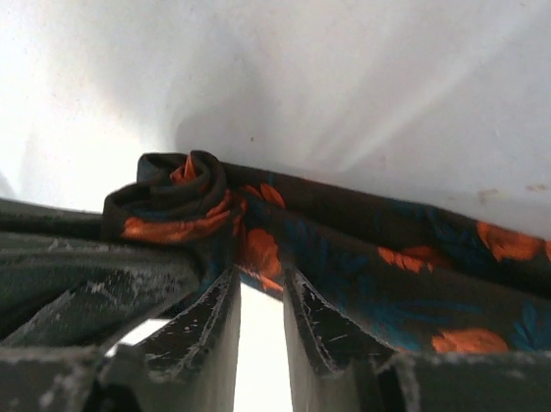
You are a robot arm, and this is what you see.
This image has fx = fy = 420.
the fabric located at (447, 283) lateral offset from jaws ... Right by 0.052m
